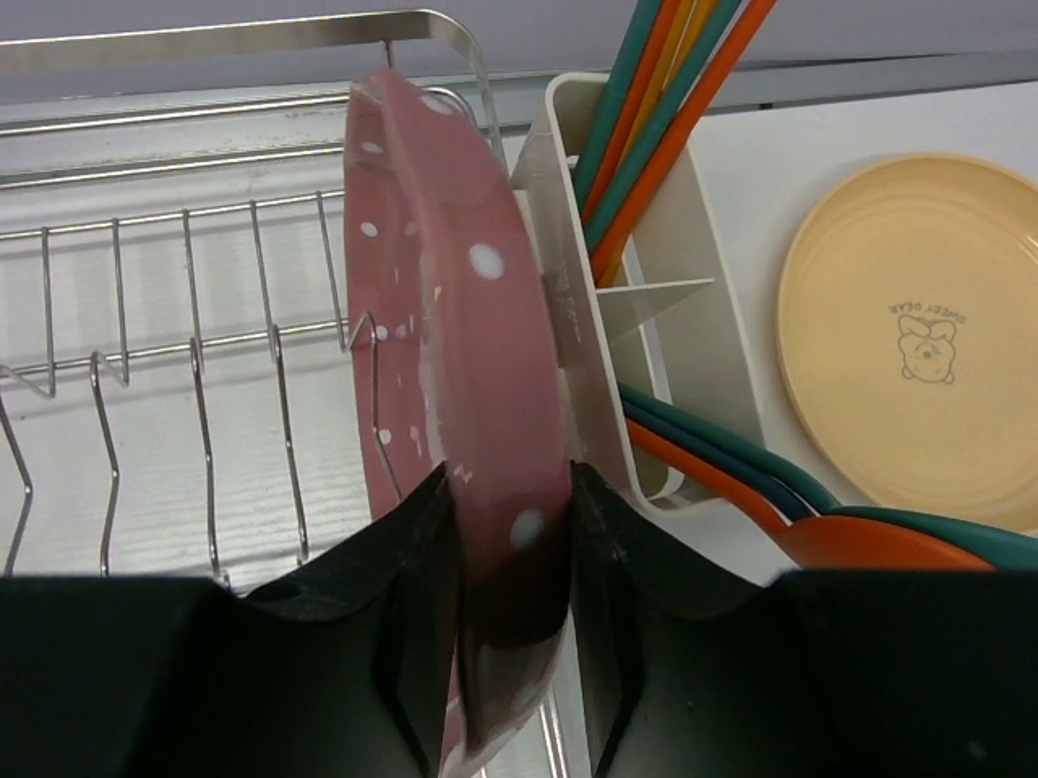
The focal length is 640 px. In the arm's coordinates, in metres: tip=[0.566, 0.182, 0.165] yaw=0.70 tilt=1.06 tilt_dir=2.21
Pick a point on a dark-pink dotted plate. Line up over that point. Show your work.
Dark-pink dotted plate: pixel (463, 324)
Going straight down, the gripper lands at: (513, 475)
Offset right in the picture ≈ -0.013 m
Offset up in the picture ≈ 0.022 m
Picture right, in the arm's axes = (cos(yaw), sin(yaw)) = (cos(0.70), sin(0.70)) = (0.765, 0.644)
Picture up, in the arm's axes = (-sin(yaw), cos(yaw)) = (-0.644, 0.765)
Move = offset right · picture right + offset up · picture up = -0.013 · (0.765, 0.644) + 0.022 · (-0.644, 0.765) = (-0.024, 0.008) m
New position = tip + move = (0.566, 0.182) + (-0.024, 0.008) = (0.542, 0.190) m
Length of the move = √((-0.024)² + 0.008²) = 0.025 m
Lined up before the move (within 0.02 m)? 0.025 ≥ 0.02, so no
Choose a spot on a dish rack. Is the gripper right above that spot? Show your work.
Dish rack: pixel (244, 36)
Going straight down, the gripper lands at: (513, 475)
Offset right in the picture ≈ -0.086 m
Offset up in the picture ≈ 0.145 m
Picture right, in the arm's axes = (cos(yaw), sin(yaw)) = (cos(0.70), sin(0.70)) = (0.765, 0.644)
Picture up, in the arm's axes = (-sin(yaw), cos(yaw)) = (-0.644, 0.765)
Move = offset right · picture right + offset up · picture up = -0.086 · (0.765, 0.644) + 0.145 · (-0.644, 0.765) = (-0.159, 0.056) m
New position = tip + move = (0.566, 0.182) + (-0.159, 0.056) = (0.407, 0.238) m
Length of the move = √((-0.159)² + 0.056²) = 0.169 m
Lined up (within 0.02 m)? 0.169 ≥ 0.02, so no
